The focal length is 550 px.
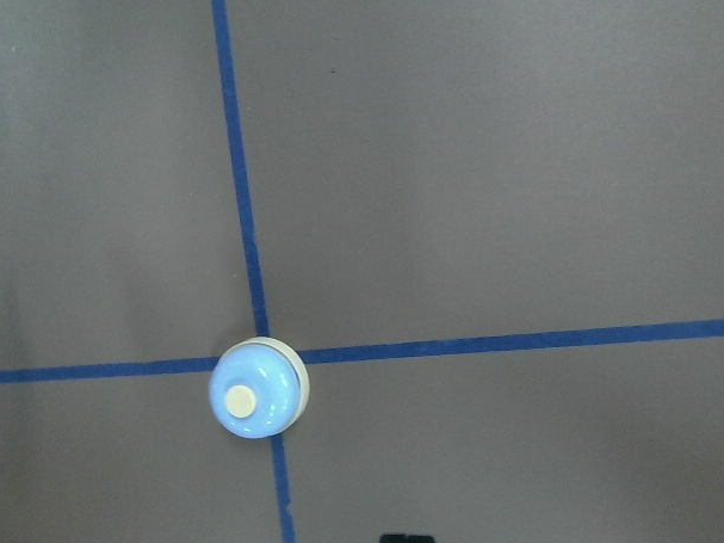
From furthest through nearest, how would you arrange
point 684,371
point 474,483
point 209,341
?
point 209,341 > point 474,483 > point 684,371

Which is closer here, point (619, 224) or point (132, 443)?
point (619, 224)

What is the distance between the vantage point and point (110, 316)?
40.7 centimetres

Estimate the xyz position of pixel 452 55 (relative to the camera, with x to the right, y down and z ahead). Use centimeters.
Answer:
(5.7, -13.6, 34.5)

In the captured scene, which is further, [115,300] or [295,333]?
[115,300]

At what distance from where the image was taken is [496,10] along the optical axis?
33.9cm

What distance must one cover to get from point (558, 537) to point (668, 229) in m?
0.202

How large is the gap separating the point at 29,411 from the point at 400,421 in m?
0.291

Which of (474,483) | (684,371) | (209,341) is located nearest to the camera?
(684,371)

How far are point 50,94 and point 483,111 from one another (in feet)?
1.039

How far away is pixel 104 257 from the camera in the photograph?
15.96 inches

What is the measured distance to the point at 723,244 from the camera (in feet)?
1.046

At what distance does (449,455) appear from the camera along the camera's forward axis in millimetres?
359

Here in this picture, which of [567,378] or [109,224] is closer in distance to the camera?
[567,378]

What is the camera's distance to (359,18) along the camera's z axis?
357 mm

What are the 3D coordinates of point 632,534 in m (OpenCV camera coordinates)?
(0.166, 0.161, 0.338)

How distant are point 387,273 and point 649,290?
0.159m

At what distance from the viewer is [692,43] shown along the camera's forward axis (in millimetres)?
317

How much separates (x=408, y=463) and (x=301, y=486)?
0.078 m

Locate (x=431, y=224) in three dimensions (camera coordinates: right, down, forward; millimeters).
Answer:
(44, -30, 354)

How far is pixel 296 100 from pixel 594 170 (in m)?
0.195

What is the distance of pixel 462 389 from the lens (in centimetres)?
35.5

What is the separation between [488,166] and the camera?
344mm
